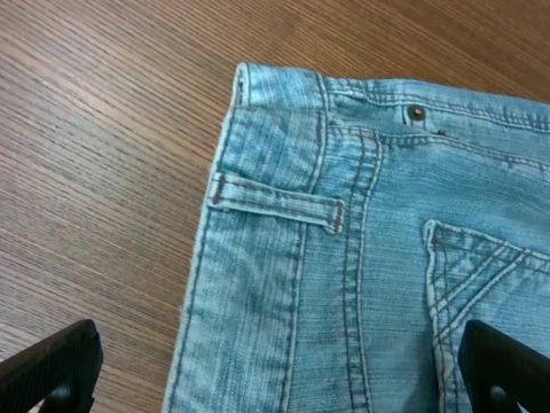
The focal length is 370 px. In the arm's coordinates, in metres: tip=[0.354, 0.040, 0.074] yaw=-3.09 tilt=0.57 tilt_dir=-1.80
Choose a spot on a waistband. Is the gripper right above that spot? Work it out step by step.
Waistband: pixel (309, 92)
Where the gripper would land: (249, 292)
Offset right in the image: about 0.025 m
Offset up in the image: about 0.096 m
Image right, in the arm's axes = (cos(yaw), sin(yaw)) = (cos(-3.09), sin(-3.09)) = (-0.999, -0.052)
Image up, in the arm's axes = (-sin(yaw), cos(yaw)) = (0.052, -0.999)
Move = offset right * image right + offset up * image up = 0.025 * (-0.999, -0.052) + 0.096 * (0.052, -0.999) = (-0.020, -0.097) m
New position = tip + move = (0.354, 0.040) + (-0.020, -0.097) = (0.334, -0.057) m
Distance to move = sqrt((-0.020)^2 + (-0.097)^2) = 0.099 m
Lined up (within 0.02 m)? 0.099 >= 0.02, so no
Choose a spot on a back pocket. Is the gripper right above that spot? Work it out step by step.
Back pocket: pixel (497, 285)
Where the gripper would land: (249, 292)
Offset right in the image: about 0.117 m
Offset up in the image: about 0.005 m
Image right, in the arm's axes = (cos(yaw), sin(yaw)) = (cos(-3.09), sin(-3.09)) = (-0.999, -0.052)
Image up, in the arm's axes = (-sin(yaw), cos(yaw)) = (0.052, -0.999)
Move = offset right * image right + offset up * image up = 0.117 * (-0.999, -0.052) + 0.005 * (0.052, -0.999) = (-0.117, -0.011) m
New position = tip + move = (0.354, 0.040) + (-0.117, -0.011) = (0.237, 0.029) m
Distance to move = sqrt((-0.117)^2 + (-0.011)^2) = 0.118 m
Lined up (within 0.02 m)? 0.118 >= 0.02, so no
